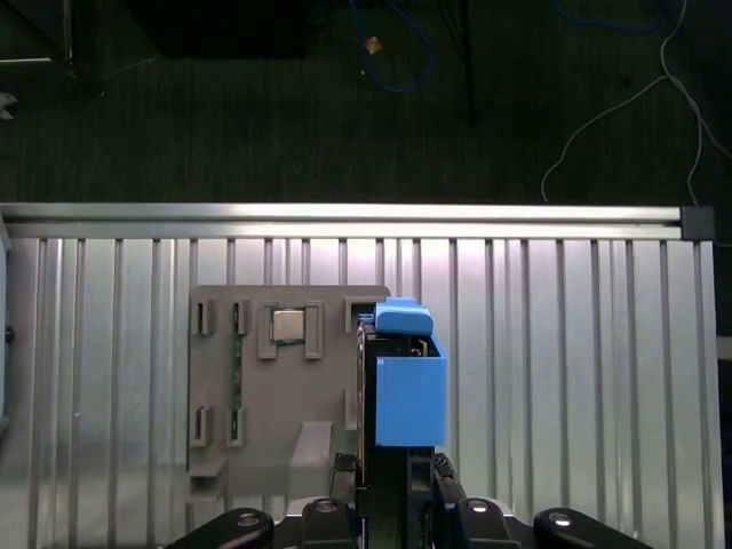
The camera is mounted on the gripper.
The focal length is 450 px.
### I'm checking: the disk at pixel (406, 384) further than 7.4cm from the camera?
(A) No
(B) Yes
(B) Yes

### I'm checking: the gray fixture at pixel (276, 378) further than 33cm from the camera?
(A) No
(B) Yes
(B) Yes

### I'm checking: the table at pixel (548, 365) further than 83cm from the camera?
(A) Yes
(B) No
(B) No

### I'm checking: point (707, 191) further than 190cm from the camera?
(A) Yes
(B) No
(B) No

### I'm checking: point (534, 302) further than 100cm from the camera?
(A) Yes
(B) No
(B) No

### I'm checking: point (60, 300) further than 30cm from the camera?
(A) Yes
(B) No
(A) Yes

